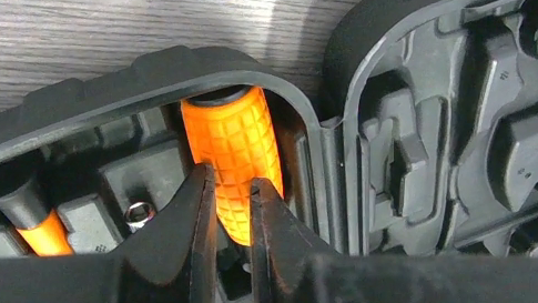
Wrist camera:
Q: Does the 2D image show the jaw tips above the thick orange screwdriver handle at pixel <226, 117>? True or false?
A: False.
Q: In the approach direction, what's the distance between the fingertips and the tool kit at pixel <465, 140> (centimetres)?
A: 4.1 centimetres.
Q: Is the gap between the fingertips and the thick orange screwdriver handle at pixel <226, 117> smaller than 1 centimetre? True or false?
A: False.
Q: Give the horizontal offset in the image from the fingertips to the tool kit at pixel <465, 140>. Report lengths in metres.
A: Right: 0.095 metres.
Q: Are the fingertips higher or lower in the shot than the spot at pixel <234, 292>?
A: Higher.
